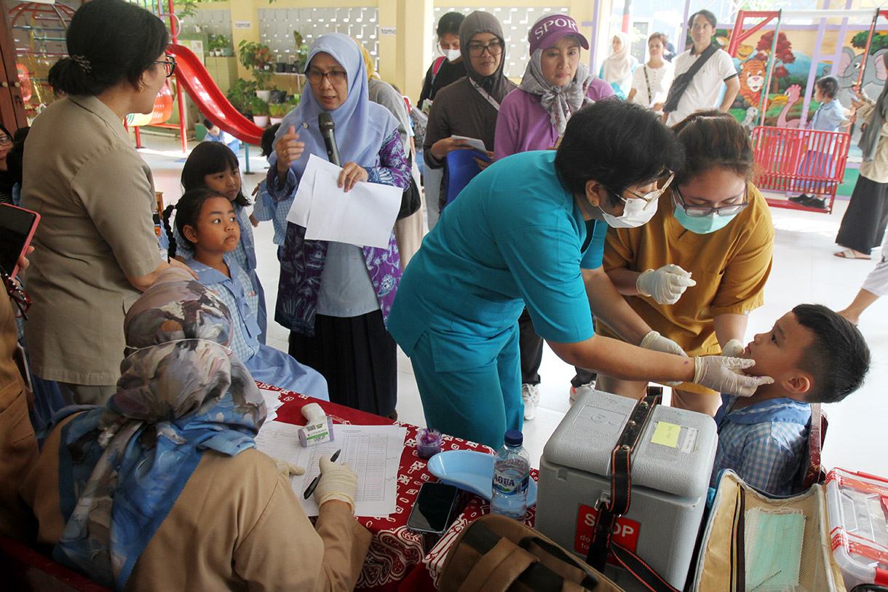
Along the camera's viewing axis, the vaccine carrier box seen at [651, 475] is 113.1 cm out.
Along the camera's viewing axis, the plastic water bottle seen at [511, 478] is 133.5 cm out.
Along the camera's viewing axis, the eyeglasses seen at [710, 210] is 166.5 cm out.
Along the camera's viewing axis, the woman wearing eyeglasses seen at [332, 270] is 222.3 cm out.
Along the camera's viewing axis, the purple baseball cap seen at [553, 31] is 252.5 cm out.
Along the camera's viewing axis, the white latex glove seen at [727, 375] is 150.8 cm out.
